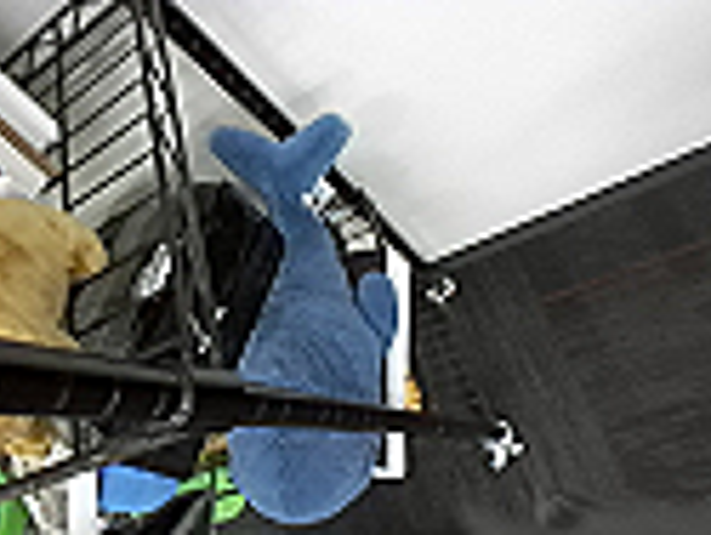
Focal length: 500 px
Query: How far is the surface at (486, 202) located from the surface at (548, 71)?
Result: approx. 28.3 cm
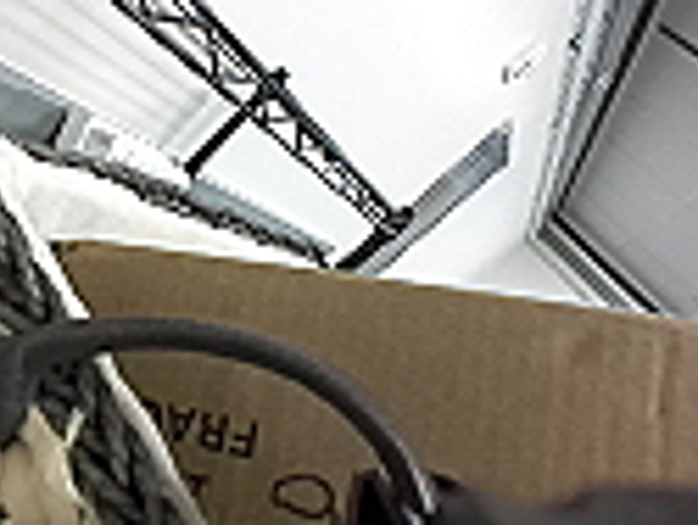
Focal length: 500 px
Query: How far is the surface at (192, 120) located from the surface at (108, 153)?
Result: approx. 24.5 cm
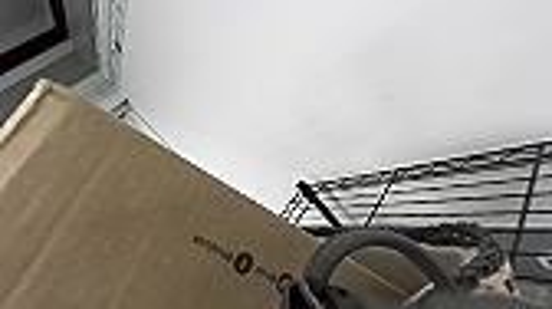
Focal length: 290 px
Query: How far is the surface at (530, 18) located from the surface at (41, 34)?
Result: approx. 172.6 cm
